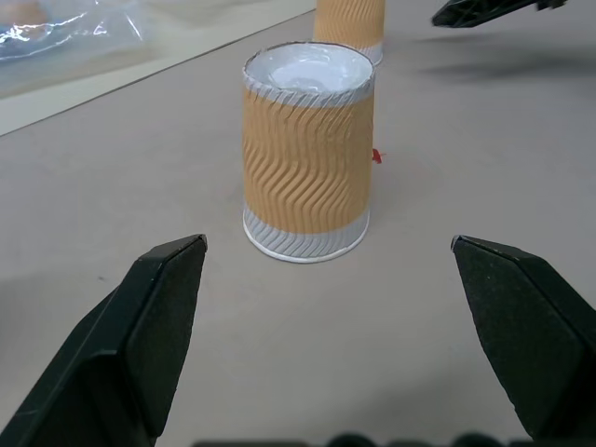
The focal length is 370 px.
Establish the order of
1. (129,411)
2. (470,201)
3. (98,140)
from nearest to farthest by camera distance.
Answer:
1. (129,411)
2. (470,201)
3. (98,140)

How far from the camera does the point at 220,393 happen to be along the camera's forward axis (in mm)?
140

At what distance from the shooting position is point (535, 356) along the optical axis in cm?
7.0

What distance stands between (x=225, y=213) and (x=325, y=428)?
0.125 meters

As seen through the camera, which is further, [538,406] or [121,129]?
[121,129]

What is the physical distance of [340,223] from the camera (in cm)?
18.1

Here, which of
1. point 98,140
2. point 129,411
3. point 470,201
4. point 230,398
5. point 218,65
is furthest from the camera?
point 218,65

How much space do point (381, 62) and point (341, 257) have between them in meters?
0.229

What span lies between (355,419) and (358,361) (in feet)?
0.075

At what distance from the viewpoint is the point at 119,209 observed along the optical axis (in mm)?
215

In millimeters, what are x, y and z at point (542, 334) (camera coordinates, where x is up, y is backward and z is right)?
(-21, -68, 45)

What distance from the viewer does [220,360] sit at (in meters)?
0.151

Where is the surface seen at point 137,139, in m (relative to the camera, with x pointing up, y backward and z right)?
(0.061, -0.262, -0.115)

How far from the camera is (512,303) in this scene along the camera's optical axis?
3.03 inches

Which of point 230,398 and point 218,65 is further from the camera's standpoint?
point 218,65

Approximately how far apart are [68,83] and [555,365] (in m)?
0.380

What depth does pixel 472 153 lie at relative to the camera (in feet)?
0.809

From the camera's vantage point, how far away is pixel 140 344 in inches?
2.46

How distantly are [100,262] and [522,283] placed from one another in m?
0.186

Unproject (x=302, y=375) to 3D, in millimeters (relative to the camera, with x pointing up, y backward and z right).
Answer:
(-60, -145, 2)

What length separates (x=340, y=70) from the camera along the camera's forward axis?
0.516 feet

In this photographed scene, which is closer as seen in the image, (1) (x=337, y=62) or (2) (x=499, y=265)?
(2) (x=499, y=265)

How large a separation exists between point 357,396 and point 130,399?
0.318ft
